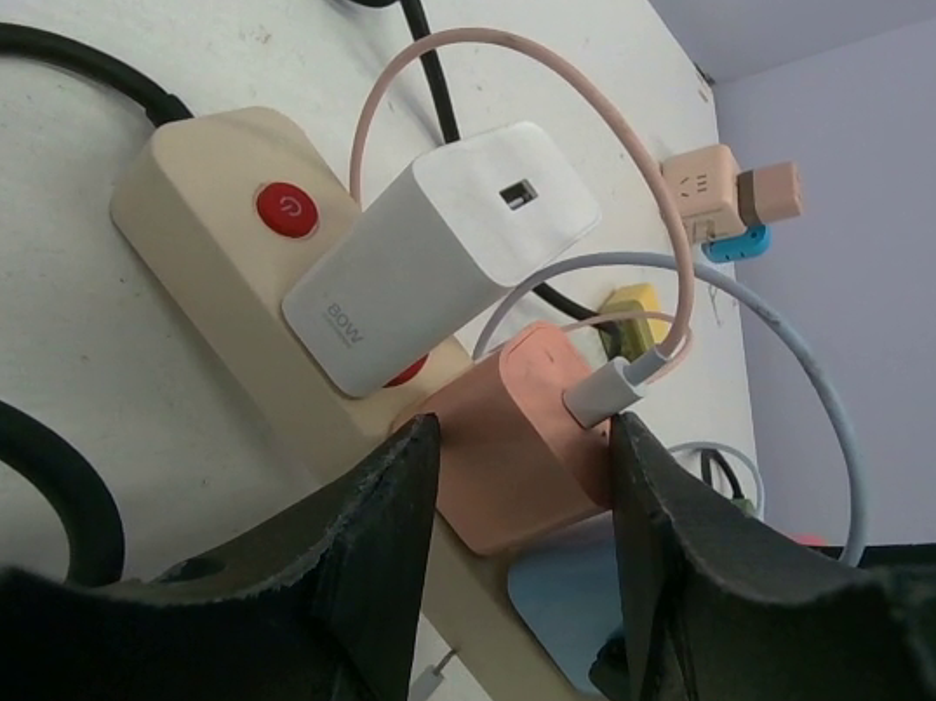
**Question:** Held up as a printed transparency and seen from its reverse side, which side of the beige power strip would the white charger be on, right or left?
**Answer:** Left.

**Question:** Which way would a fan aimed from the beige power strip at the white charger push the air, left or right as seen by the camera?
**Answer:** Right.

